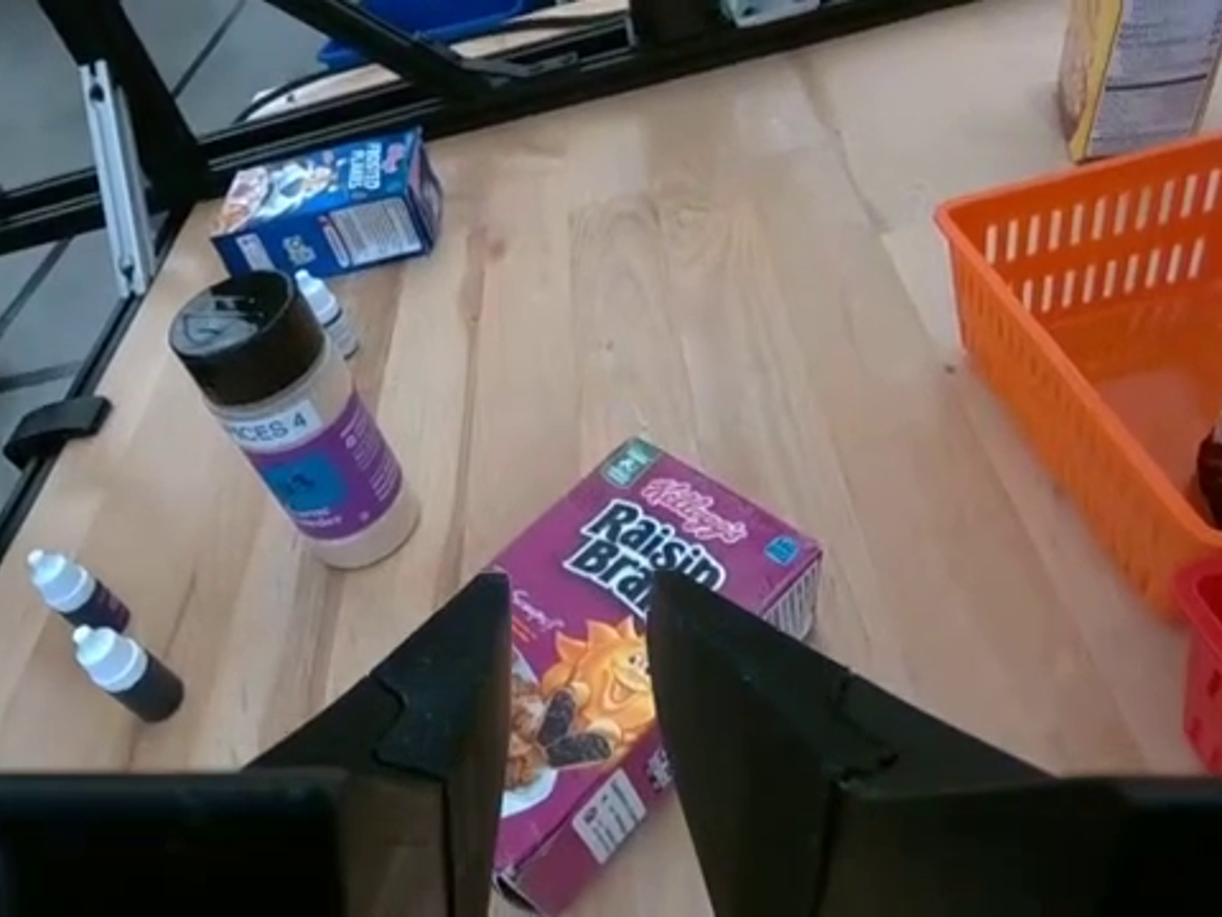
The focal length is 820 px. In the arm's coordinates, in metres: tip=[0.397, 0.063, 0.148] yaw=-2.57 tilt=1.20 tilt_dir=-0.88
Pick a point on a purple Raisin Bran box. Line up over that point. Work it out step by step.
Purple Raisin Bran box: pixel (647, 520)
Going straight down, the gripper lands: below the picture
Error right in the picture ≈ 0.006 m
Error up in the picture ≈ 0.100 m
Picture right, in the arm's axes = (cos(yaw), sin(yaw)) = (cos(-2.57), sin(-2.57)) = (-0.841, -0.541)
Picture up, in the arm's axes = (-sin(yaw), cos(yaw)) = (0.541, -0.841)
Move = error right · picture right + error up · picture up = 0.006 · (-0.841, -0.541) + 0.100 · (0.541, -0.841) = (0.049, -0.087) m
Target = tip + move = (0.397, 0.063) + (0.049, -0.087) = (0.446, -0.024) m
Length of the move = √(0.049² + (-0.087)²) = 0.100 m
Lined up to begin with (within 0.02 m)? 0.100 ≥ 0.02, so no
